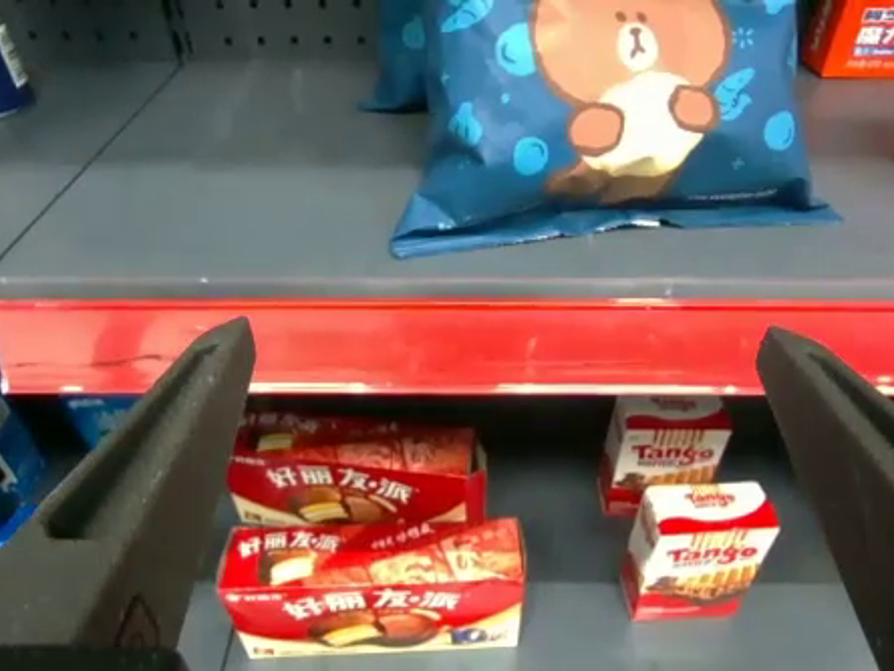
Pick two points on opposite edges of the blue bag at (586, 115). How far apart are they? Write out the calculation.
True size ≈ 15.8 cm
Edge pixels: (431, 128), (793, 98)
Apparent size = sqrt((793 - 431)^2 + (128 - 98)^2) = 363 px
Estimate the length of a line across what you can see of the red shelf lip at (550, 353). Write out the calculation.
True size ≈ 4.0 cm
Edge pixels: (550, 300), (550, 392)
Apparent size = 392 - 300 = 92 px
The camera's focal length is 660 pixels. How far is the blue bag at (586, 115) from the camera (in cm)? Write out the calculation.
Depth = focal length * true size / apparent size = 660 * 15.8 / 363 = 28.7 cm
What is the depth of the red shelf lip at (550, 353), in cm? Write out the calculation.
Depth = focal length * true size / apparent size = 660 * 4.0 / 92 = 28.7 cm
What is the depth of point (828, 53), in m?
0.45
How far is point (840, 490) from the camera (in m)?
0.10
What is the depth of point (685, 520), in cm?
51.4
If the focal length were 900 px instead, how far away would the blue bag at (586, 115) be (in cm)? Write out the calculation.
Depth = focal length * true size / apparent size = 900 * 15.8 / 363 = 39.2 cm
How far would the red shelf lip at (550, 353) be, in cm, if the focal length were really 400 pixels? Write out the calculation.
Depth = focal length * true size / apparent size = 400 * 4.0 / 92 = 17.4 cm
